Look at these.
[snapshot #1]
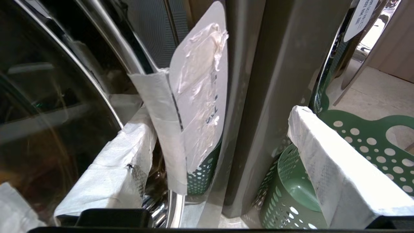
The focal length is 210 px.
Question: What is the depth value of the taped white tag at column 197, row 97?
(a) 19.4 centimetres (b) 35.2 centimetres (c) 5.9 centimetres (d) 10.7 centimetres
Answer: (d) 10.7 centimetres

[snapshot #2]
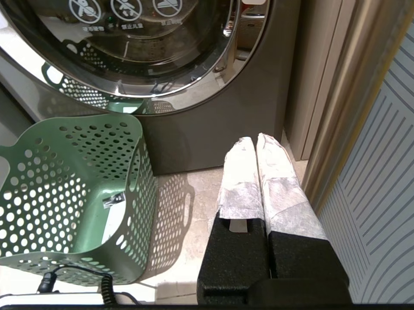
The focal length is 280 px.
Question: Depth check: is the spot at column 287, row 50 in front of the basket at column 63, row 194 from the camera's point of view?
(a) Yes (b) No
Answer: (a) Yes

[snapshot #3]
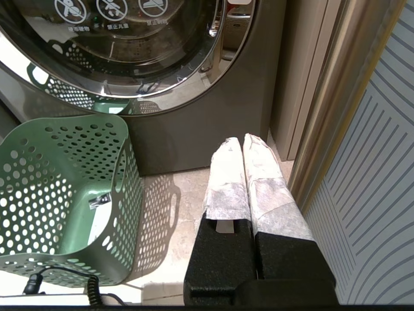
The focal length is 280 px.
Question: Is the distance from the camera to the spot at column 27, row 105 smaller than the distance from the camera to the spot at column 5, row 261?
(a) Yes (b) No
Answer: (b) No

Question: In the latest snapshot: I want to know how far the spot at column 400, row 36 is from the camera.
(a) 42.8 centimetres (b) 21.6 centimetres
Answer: (b) 21.6 centimetres

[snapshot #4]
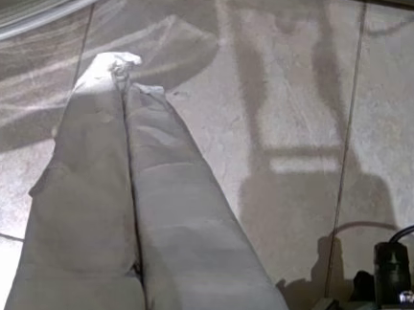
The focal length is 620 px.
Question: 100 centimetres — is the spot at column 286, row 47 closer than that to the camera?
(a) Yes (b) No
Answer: (a) Yes

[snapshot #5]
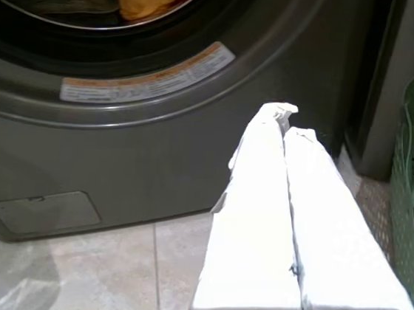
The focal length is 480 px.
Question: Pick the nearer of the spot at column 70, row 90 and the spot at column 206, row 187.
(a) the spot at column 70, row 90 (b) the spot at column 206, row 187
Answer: (a) the spot at column 70, row 90

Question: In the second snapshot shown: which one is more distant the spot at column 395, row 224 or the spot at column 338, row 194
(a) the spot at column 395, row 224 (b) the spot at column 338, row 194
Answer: (b) the spot at column 338, row 194

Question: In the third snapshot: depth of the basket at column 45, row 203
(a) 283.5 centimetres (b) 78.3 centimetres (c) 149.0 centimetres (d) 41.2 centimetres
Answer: (b) 78.3 centimetres

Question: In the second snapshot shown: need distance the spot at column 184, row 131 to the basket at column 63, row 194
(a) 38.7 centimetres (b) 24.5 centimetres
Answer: (a) 38.7 centimetres

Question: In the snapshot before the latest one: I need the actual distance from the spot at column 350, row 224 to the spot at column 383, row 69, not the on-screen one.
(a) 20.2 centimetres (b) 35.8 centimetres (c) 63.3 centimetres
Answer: (a) 20.2 centimetres

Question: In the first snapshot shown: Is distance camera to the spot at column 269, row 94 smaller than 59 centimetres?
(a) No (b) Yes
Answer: (b) Yes

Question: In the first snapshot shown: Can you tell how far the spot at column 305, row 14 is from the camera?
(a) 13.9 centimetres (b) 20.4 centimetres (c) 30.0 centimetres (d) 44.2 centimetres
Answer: (b) 20.4 centimetres

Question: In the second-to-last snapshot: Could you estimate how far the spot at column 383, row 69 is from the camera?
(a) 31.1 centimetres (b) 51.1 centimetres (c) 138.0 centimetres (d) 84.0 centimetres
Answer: (d) 84.0 centimetres

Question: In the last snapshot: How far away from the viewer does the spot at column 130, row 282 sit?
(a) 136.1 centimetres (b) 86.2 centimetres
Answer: (b) 86.2 centimetres

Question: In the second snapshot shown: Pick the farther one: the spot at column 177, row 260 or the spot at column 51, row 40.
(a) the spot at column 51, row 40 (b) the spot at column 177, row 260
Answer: (b) the spot at column 177, row 260

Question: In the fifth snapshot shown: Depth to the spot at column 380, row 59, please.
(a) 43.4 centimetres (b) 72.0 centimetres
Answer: (b) 72.0 centimetres

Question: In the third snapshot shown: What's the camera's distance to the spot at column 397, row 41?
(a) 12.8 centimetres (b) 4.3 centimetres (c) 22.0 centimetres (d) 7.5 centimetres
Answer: (c) 22.0 centimetres

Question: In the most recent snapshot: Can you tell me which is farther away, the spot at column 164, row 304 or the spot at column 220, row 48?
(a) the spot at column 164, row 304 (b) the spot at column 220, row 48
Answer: (a) the spot at column 164, row 304

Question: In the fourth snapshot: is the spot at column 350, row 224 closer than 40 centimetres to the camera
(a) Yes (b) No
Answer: (b) No

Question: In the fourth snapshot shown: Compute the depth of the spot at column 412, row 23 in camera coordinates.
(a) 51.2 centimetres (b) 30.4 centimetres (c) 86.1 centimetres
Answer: (c) 86.1 centimetres

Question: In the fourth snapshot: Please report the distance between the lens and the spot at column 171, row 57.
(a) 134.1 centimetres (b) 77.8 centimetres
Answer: (b) 77.8 centimetres

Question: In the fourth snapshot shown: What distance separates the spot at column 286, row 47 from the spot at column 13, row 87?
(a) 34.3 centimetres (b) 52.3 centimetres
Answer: (a) 34.3 centimetres

